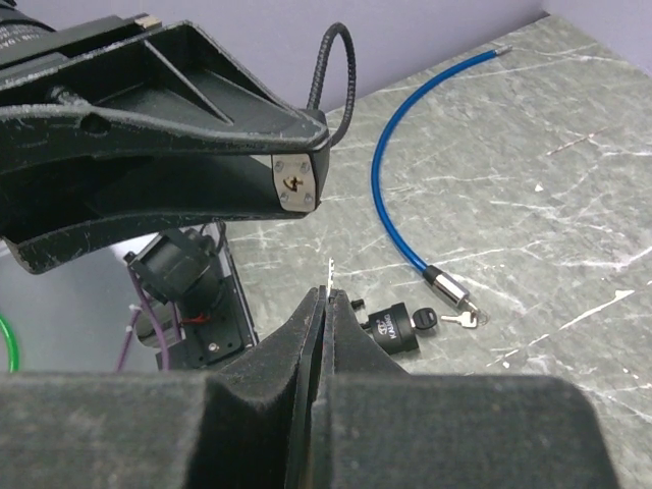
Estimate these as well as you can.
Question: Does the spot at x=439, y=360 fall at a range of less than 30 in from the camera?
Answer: Yes.

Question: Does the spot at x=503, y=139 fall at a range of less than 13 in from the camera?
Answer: No.

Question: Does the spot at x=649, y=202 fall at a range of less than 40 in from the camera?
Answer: Yes.

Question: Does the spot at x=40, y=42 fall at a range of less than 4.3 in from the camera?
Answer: No.

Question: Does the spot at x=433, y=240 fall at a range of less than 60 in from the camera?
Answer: Yes.

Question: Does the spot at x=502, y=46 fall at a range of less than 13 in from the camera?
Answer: No.

